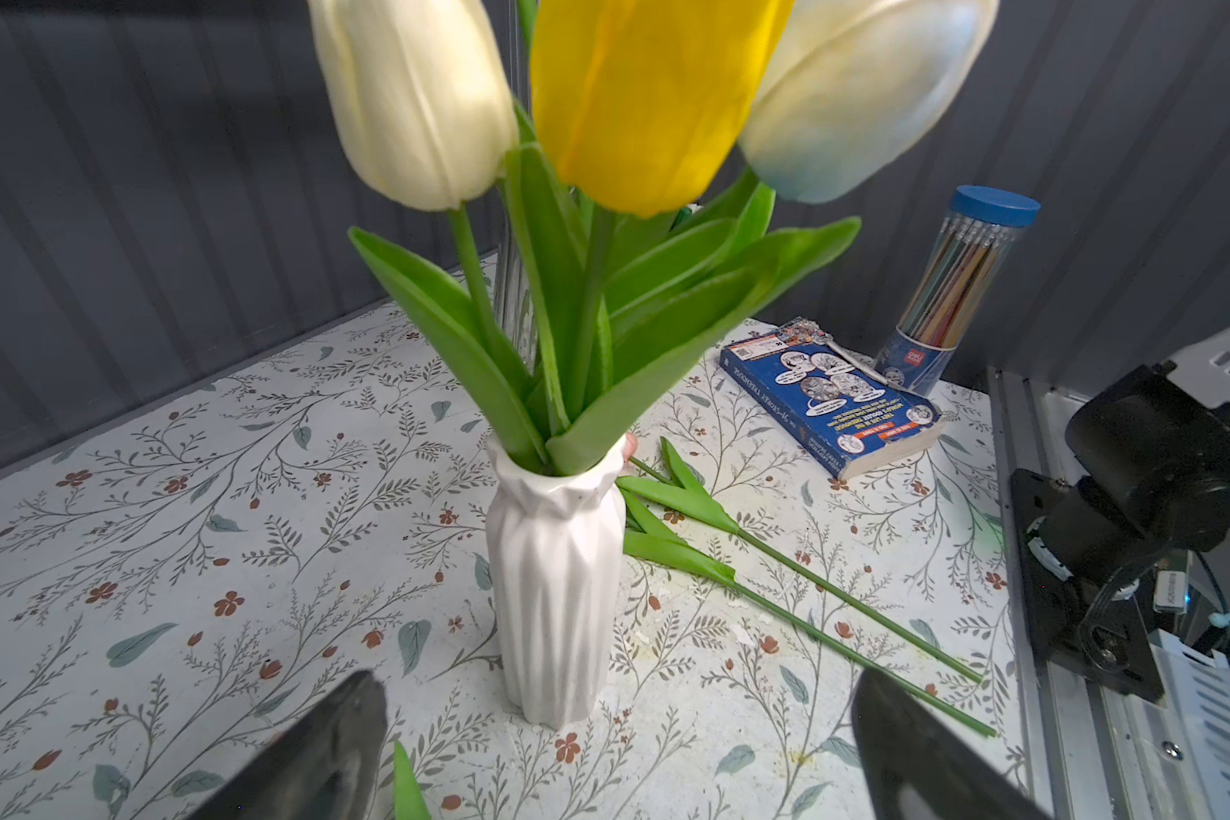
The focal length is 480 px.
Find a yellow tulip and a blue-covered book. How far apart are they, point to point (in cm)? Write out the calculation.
Yellow tulip: pixel (648, 65), depth: about 6.1 cm
Blue-covered book: pixel (858, 422), depth: about 46.4 cm
Gap in the image plane: about 23.6 cm
Depth gap = 46.4 - 6.1 = 40.3 cm
Straight-line distance = sqrt(gap in the image plane^2 + depth gap^2) = sqrt(23.6^2 + 40.3^2) = 46.7 cm
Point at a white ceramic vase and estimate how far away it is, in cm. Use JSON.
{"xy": [553, 523], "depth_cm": 17.7}
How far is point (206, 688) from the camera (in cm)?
27.2
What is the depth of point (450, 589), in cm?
33.0
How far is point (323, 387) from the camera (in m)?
0.48
